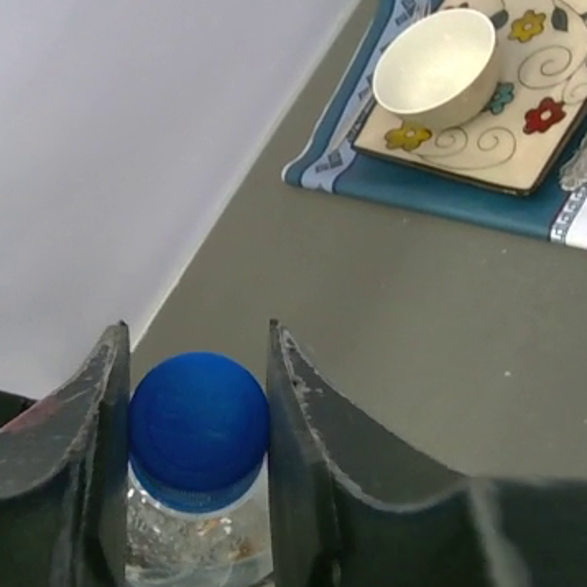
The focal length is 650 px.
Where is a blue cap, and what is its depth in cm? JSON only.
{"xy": [199, 406], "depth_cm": 12.5}
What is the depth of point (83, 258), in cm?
79.1
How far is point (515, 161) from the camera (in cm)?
55.0
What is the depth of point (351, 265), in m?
0.631
